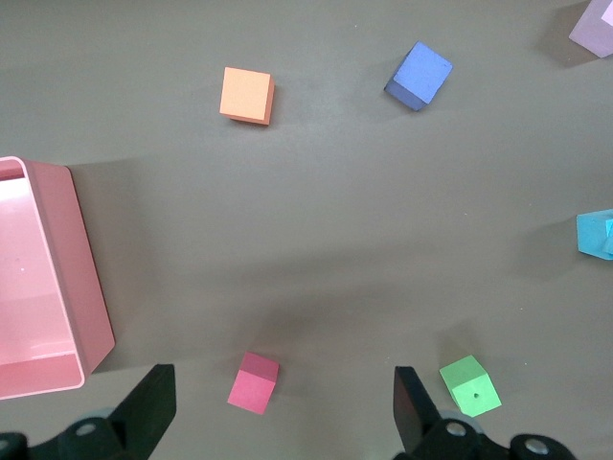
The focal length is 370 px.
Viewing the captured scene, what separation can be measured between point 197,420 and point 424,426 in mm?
626

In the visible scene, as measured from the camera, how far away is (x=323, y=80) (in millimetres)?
545

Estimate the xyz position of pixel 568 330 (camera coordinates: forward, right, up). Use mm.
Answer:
(606, 427, -158)

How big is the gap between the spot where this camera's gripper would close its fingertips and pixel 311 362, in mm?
478

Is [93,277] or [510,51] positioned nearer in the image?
[510,51]

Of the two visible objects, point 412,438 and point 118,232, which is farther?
point 118,232

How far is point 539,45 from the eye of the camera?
536 mm

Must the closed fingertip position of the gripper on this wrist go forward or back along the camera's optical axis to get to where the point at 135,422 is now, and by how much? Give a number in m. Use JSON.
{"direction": "back", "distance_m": 0.048}

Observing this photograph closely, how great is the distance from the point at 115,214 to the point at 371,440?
0.569 meters

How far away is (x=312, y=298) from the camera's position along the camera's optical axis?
23.59 inches

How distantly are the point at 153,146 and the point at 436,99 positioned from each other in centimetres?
43.0

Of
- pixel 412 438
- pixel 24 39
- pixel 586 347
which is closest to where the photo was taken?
pixel 412 438

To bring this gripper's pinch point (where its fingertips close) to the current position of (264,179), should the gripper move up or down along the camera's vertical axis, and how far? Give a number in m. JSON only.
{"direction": "up", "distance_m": 0.145}

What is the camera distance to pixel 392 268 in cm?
59.1

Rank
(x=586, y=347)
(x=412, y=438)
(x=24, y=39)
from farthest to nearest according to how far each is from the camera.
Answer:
1. (x=586, y=347)
2. (x=24, y=39)
3. (x=412, y=438)

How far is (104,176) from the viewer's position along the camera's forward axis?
56.9 cm

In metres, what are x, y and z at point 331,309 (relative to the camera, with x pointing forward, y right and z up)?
(0.602, 0.036, -0.121)

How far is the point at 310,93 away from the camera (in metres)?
0.548

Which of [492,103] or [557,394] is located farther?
[557,394]

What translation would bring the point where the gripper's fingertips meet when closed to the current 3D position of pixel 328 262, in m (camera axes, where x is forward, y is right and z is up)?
(0.425, 0.040, 0.018)

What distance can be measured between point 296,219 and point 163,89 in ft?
0.909

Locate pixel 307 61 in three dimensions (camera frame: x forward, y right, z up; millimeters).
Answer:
(541, -2, 252)

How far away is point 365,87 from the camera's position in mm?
547

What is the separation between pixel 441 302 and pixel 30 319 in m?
0.668

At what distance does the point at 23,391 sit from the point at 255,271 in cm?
36.5

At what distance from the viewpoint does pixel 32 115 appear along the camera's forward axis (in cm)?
55.3

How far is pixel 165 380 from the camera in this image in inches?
5.50
